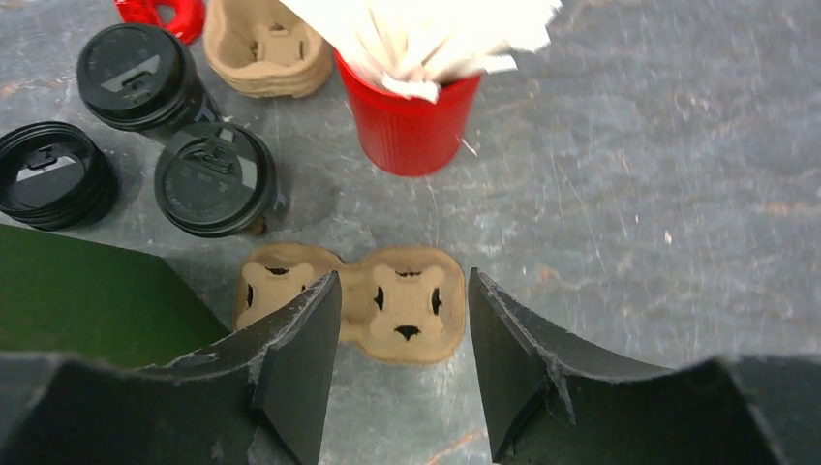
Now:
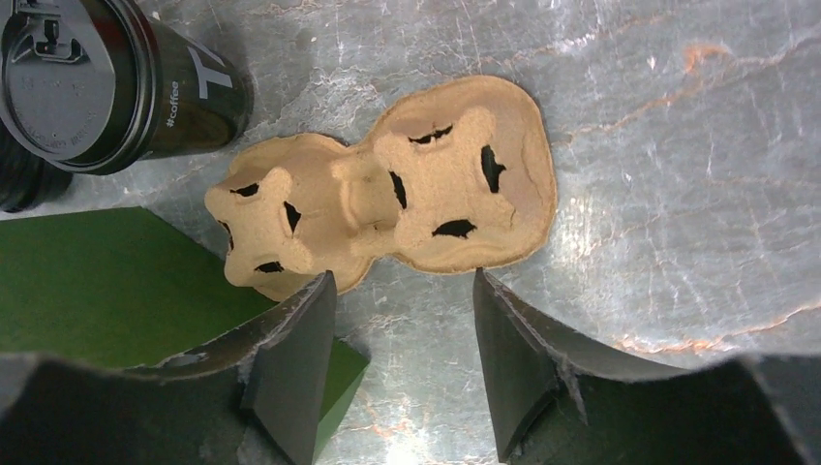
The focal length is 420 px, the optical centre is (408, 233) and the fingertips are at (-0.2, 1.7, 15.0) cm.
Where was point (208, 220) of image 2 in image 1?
[216, 282]
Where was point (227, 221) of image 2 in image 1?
[254, 286]
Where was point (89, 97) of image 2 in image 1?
[228, 194]
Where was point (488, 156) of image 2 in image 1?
[436, 294]
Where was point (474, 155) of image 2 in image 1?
[429, 291]
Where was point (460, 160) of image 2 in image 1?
[421, 291]
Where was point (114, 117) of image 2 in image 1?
[238, 211]
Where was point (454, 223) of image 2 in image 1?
[407, 327]
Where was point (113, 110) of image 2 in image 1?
[240, 207]
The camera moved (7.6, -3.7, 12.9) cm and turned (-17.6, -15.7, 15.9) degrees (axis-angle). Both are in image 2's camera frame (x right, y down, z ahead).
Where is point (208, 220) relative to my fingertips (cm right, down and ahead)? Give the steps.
Match in image 1: (216, 282)
Lens distortion: small
With the camera's turn undone = (216, 282) rotated by (17.6, 15.7, -15.9) degrees = (344, 186)
Shift in x = 344 - 208 = 136 px
Pixels from centre = 344 - 408 = -64 px
Depth = (focal length * move right - pixels from centre * move ahead) / shift = (420 * 7.6 - (-64) * 12.9) / 136 = (3192 - (-825.6)) / 136 = 4017.6 / 136 = 29.5 cm
Right of the camera = (x - centre x) * depth / focal length = (208 - 408) * 29.5 / 420 = -14.0 cm
Down from the camera = (y - centre y) * depth / focal length = (220 - 233) * 29.5 / 420 = -0.9 cm
From the fingertips = (right, down, depth) - fingertips = (-14.0, -0.9, 29.5) - (-0.2, 1.7, 15.0) = (-13.8, -2.6, 14.5) cm
Is that point where the fingertips would close? no
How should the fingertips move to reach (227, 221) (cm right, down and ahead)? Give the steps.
Match in image 1: (254, 286)
Lens distortion: small
With the camera's turn undone = (254, 286) rotated by (17.6, 15.7, -15.9) degrees = (377, 180)
Shift in x = 377 - 227 = 150 px
Pixels from centre = 377 - 408 = -31 px
Depth = (focal length * move right - pixels from centre * move ahead) / shift = (420 * 7.6 - (-31) * 12.9) / 150 = (3192 - (-399.9)) / 150 = 3591.9 / 150 = 23.9 cm
Right of the camera = (x - centre x) * depth / focal length = (227 - 408) * 23.9 / 420 = -10.3 cm
Down from the camera = (y - centre y) * depth / focal length = (221 - 233) * 23.9 / 420 = -0.7 cm
From the fingertips = (right, down, depth) - fingertips = (-10.3, -0.7, 23.9) - (-0.2, 1.7, 15.0) = (-10.1, -2.4, 8.9) cm
Is that point where the fingertips would close? no
